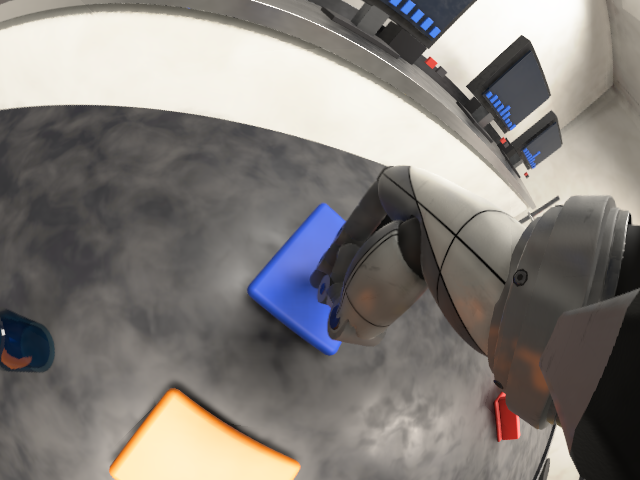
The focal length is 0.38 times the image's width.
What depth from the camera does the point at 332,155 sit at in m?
0.328

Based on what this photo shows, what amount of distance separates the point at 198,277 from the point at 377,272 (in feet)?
0.459

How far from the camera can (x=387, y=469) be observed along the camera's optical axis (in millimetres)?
156

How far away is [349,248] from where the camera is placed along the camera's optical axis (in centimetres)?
14.4

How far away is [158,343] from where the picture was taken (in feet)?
0.428

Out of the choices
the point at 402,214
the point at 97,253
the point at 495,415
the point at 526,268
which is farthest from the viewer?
the point at 495,415

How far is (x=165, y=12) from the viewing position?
1.065ft

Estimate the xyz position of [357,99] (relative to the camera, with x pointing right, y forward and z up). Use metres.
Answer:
(0.129, 0.735, 0.482)

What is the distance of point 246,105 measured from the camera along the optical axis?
26.71 inches

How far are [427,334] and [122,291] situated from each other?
313 millimetres

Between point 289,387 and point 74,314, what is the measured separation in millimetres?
171

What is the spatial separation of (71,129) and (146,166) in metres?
0.119

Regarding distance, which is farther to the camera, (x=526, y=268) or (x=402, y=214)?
(x=402, y=214)

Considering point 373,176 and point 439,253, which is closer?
point 439,253

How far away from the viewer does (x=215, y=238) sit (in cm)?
18.9

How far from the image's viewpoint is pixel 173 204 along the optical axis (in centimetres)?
18.1

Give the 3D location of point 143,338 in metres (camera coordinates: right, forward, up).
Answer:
(-0.120, 0.126, -0.067)

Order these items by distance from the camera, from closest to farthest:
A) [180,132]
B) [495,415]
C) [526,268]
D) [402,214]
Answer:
[526,268] → [402,214] → [180,132] → [495,415]

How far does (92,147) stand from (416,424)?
0.439m

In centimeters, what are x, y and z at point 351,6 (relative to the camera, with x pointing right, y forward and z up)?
(16.6, 85.7, 122.9)

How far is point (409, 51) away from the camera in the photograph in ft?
3.123

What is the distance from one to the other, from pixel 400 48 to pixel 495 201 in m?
1.462

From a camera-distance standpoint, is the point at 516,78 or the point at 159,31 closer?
the point at 159,31
